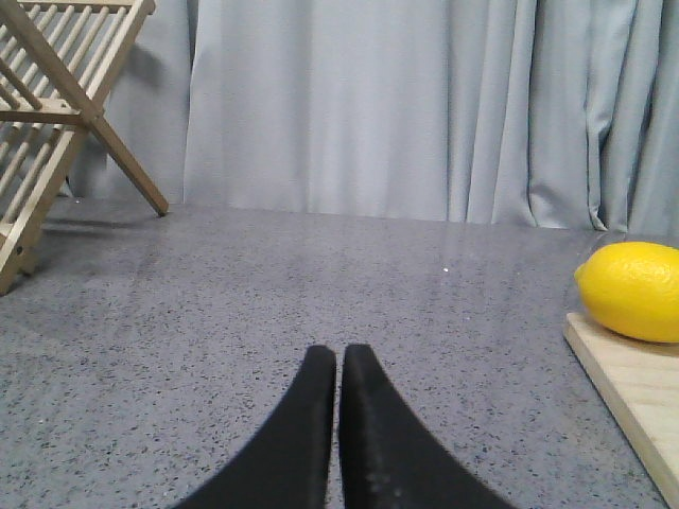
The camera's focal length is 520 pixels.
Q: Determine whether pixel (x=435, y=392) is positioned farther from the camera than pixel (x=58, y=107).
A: no
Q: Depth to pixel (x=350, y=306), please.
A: 437 millimetres
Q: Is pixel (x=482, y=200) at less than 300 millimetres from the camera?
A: no
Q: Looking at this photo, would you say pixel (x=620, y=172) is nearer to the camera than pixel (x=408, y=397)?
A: no
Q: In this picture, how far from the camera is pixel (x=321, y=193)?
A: 751 millimetres
